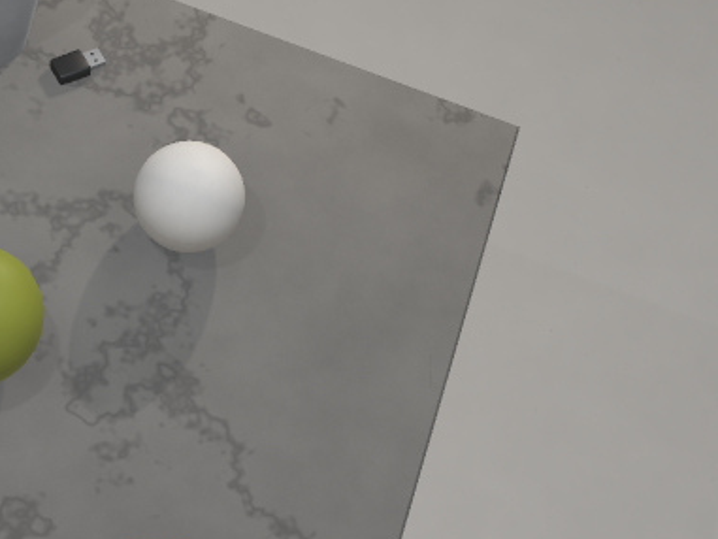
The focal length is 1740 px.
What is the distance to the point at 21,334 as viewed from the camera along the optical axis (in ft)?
3.08

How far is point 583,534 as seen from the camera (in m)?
1.74

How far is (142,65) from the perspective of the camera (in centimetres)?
111.1

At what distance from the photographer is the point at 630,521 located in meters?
1.76

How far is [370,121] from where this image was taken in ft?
3.70

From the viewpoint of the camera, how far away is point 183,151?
1.01 metres

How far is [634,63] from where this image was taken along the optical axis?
2.04 m

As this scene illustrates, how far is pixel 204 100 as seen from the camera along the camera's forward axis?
110.8cm

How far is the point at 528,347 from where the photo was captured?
71.92 inches
